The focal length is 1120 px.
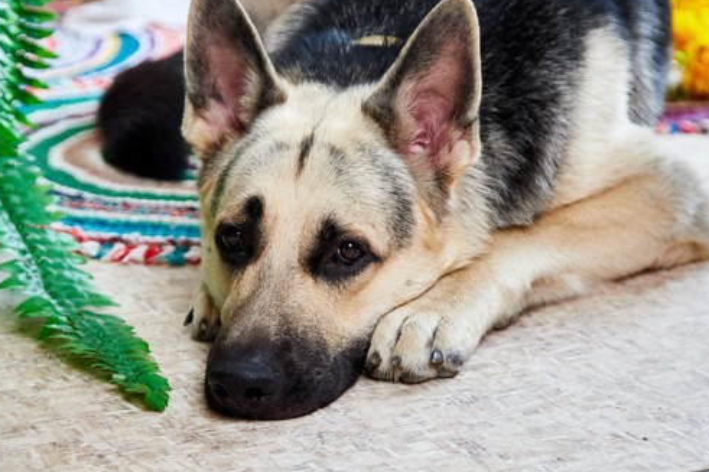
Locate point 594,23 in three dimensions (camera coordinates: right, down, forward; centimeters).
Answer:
(60, -53, 281)

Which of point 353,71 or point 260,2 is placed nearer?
point 353,71

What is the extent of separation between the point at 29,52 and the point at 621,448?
147 centimetres

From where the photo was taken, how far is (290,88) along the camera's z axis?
252cm

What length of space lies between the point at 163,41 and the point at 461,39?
2.89m

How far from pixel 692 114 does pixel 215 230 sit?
7.91 ft

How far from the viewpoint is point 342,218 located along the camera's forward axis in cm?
223

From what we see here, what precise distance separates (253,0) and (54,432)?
6.67 ft

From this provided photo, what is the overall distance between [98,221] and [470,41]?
134 cm

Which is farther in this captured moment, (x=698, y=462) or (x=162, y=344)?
(x=162, y=344)

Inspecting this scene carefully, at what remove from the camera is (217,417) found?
7.04 ft

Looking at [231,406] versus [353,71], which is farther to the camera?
[353,71]

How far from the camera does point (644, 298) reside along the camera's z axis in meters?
2.72

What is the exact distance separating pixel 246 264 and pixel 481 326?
1.75ft

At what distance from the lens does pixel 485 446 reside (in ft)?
6.72

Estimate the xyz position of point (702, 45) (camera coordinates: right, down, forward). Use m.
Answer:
(1.29, -0.71, 4.18)

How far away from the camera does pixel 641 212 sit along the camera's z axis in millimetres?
2786

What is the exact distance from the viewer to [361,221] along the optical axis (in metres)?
2.25

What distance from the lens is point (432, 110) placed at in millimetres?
2372

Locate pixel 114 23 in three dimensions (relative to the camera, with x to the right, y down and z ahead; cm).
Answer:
(-110, -97, 509)

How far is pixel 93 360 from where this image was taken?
2324 millimetres

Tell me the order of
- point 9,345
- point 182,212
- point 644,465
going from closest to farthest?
1. point 644,465
2. point 9,345
3. point 182,212

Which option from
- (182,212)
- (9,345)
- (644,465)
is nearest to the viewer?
(644,465)
